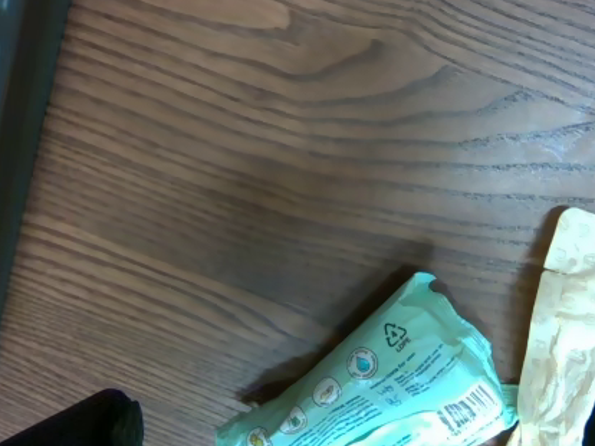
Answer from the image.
From the fingertips, how far forward (along the gripper axis) is the teal packet at <370, 412>? Tell me briefly. The teal packet at <370, 412>: 74mm.
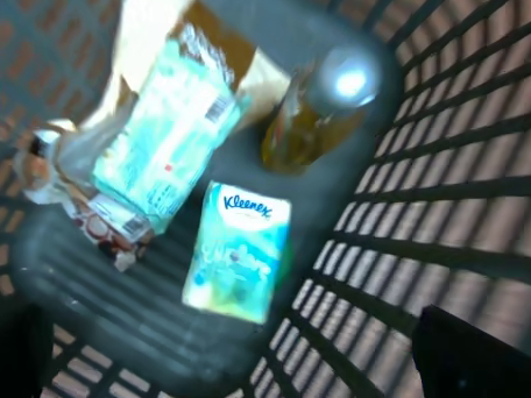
From the fingertips, how far forward (along the gripper axis) is the tissue pack at <238, 253>? Tell me briefly. The tissue pack at <238, 253>: 111mm.
